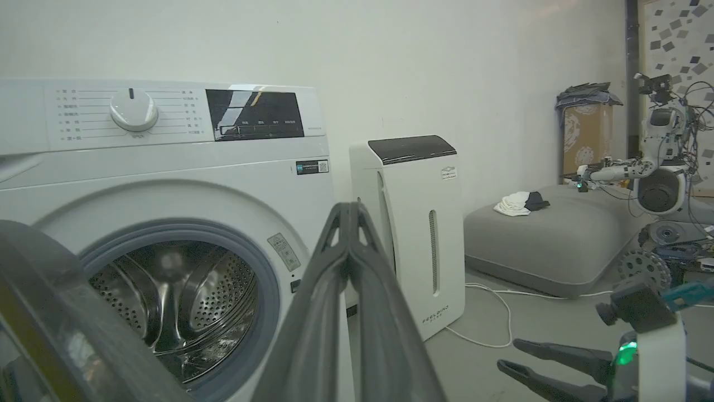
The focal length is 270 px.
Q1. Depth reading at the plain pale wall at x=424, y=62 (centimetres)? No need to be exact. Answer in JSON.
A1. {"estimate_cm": 125}

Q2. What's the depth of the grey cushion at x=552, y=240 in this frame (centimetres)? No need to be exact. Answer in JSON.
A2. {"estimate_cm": 112}

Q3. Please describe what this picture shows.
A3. A gripper is held in front of an open white front-loading washing machine, with a white upright appliance, a grey cushioned seat and robotic equipment to the right.

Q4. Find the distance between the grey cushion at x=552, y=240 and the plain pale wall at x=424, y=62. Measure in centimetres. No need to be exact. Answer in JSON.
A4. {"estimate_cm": 97}

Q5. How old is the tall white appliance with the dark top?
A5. Its age cannot be determined from the photo.

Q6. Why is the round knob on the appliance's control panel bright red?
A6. The knob is white, not red.

